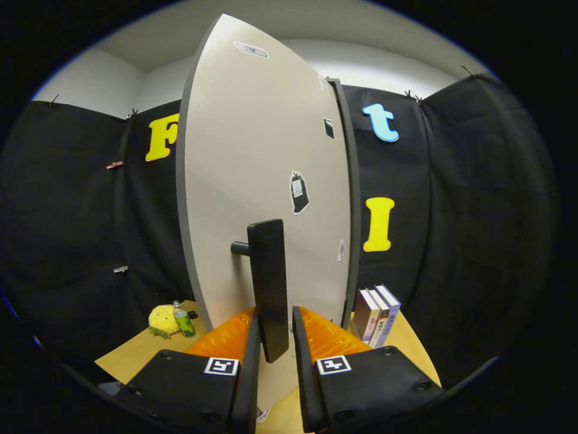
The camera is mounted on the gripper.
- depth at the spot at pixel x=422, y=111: 30.2 in.
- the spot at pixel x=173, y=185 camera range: 32.3 in.
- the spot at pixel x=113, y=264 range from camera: 27.4 in.
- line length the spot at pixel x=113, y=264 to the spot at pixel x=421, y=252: 63.5 in.
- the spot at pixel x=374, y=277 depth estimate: 34.4 in.
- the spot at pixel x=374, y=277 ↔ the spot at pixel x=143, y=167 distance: 53.3 in.
